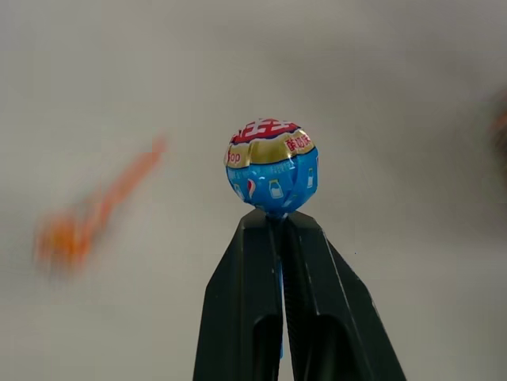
Prompt: I'm about to grab the blue lollipop located at x=271, y=166. How wide is it?
Response: The width of the blue lollipop located at x=271, y=166 is 2.5 cm.

Prompt: Tell me how far into the scene the blue lollipop located at x=271, y=166 sits, measured from the camera.
Response: Along the camera's viewing axis, the blue lollipop located at x=271, y=166 is 8.2 cm out.

